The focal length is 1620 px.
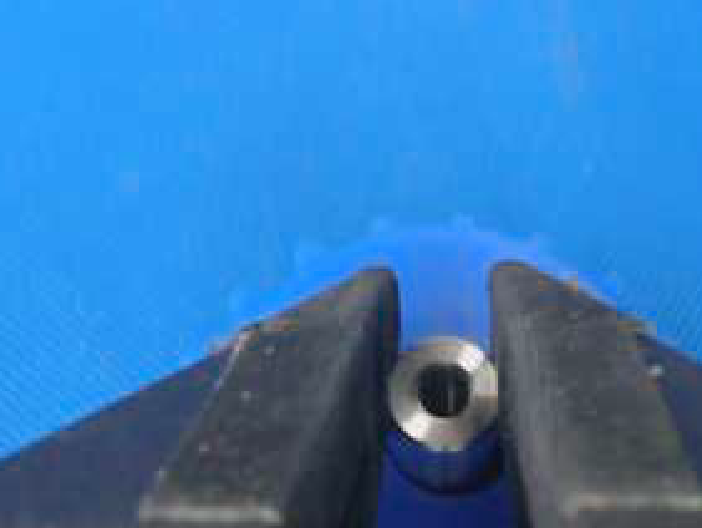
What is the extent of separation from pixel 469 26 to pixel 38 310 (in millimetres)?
75

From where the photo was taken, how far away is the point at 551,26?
238mm

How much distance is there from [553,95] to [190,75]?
0.052 meters

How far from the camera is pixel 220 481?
9.2 cm

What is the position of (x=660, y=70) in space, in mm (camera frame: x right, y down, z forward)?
(45, -28, 235)

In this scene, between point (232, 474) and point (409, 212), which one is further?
point (409, 212)

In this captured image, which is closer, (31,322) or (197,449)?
(197,449)

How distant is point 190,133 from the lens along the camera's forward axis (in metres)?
0.229

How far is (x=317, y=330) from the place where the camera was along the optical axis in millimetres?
129

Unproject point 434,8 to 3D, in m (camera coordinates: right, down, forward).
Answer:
(0.012, -0.038, 0.239)

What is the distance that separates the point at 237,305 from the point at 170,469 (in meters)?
0.124

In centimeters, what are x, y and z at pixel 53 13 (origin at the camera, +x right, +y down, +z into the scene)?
(-4.3, -3.6, 23.7)

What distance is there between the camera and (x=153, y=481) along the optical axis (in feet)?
0.300

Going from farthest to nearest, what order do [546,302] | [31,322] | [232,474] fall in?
1. [31,322]
2. [546,302]
3. [232,474]

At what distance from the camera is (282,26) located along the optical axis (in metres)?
0.237

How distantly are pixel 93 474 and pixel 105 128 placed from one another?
14.1cm

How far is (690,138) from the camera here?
0.231 m

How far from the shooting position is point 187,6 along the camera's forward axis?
0.238 meters

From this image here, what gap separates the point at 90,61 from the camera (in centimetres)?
23.4

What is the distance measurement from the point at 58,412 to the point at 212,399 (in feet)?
0.349

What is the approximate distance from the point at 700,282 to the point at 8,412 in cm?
9.4

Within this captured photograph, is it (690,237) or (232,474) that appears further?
(690,237)

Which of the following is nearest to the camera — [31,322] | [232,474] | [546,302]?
[232,474]
